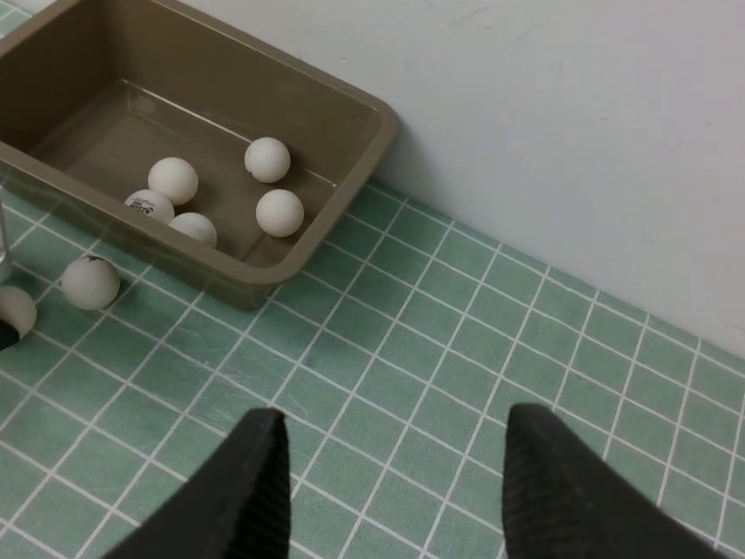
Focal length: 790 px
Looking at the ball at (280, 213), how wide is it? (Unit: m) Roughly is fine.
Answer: 0.04 metres
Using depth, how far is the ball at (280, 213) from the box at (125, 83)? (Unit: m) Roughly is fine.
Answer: 0.23 metres
